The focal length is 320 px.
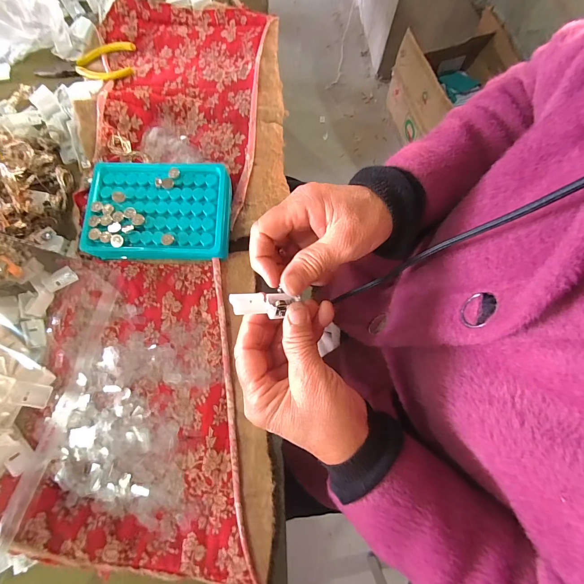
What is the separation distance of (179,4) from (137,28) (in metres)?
0.063

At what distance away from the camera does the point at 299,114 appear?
1.178m

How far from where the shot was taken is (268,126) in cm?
37.2

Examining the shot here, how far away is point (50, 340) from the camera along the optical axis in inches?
12.32

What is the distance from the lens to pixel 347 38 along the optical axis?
1.294 meters

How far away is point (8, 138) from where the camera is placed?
0.329m

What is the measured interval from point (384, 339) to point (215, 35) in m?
0.428

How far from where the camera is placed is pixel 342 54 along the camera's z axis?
1.278 metres

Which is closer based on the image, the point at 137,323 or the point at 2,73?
the point at 137,323

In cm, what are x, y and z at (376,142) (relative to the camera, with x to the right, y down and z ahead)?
(30.7, -53.9, 116.0)

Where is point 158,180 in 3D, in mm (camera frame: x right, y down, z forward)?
(-131, -109, 315)

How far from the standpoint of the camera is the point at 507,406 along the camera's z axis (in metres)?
0.202

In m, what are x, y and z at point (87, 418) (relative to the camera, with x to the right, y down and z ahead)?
(-0.185, 0.114, 0.290)

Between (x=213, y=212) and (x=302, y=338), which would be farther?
(x=213, y=212)

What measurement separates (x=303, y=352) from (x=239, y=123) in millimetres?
285

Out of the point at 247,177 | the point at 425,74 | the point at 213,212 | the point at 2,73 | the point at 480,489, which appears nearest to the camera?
the point at 480,489

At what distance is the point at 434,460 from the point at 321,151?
1102 millimetres

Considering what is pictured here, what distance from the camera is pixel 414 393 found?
0.296 meters

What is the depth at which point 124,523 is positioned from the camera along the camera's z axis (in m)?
0.269

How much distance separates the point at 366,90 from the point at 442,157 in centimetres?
117.9

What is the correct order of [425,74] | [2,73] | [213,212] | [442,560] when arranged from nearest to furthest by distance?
[442,560] → [213,212] → [2,73] → [425,74]

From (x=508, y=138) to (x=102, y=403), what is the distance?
43.7cm

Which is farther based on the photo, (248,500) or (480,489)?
(248,500)
